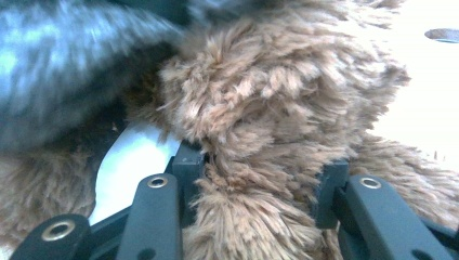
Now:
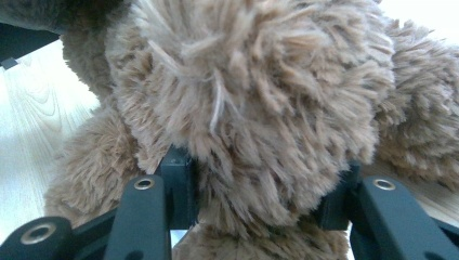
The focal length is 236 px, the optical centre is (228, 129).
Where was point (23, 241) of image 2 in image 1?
on the gripper
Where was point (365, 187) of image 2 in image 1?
on the gripper
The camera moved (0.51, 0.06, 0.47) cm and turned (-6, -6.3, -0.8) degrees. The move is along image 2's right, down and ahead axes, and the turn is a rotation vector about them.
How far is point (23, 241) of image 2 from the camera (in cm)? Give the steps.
Same point in image 1: it moves with the camera, so can't triangulate
Depth by eye ≈ 5.1 cm
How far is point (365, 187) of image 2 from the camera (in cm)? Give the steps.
Same point in image 1: it moves with the camera, so can't triangulate
Depth by eye ≈ 6.5 cm
